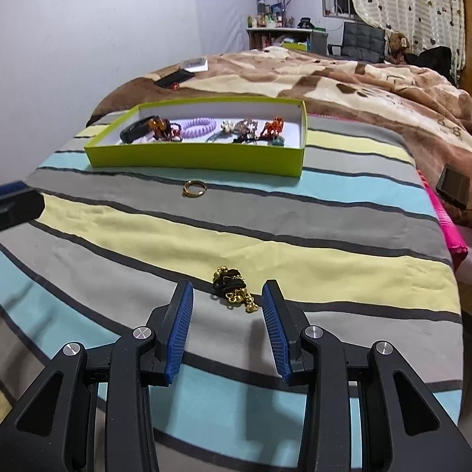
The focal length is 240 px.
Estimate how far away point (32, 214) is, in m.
0.105
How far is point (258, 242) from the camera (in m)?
0.173
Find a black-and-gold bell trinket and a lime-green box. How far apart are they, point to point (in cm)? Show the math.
Black-and-gold bell trinket: pixel (233, 289), depth ≈ 14.3 cm
Lime-green box: pixel (196, 160), depth ≈ 24.3 cm
Offset in the image plane ≈ 11.3 cm
Depth offset = 24.3 - 14.3 = 10.0 cm
Total distance = √(offset in the image plane² + depth offset²) = √(11.3² + 10.0²) = 15.1 cm
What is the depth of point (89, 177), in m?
0.271
